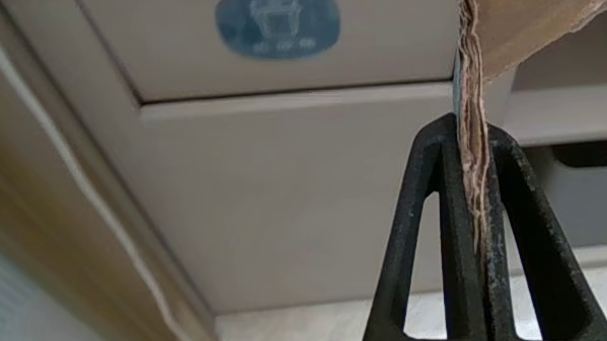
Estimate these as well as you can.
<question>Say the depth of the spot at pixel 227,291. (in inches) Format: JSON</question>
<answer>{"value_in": 41.5}</answer>
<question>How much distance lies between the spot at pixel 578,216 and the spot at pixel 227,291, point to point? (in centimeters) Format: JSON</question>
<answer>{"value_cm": 54.6}</answer>
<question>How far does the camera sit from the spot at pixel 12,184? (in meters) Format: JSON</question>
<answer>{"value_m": 0.638}</answer>
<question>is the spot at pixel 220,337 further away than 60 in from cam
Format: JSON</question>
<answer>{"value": false}</answer>
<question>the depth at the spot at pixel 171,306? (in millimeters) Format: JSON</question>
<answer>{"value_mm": 959}</answer>
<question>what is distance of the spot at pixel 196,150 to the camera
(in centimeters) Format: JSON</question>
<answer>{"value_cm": 69.4}</answer>
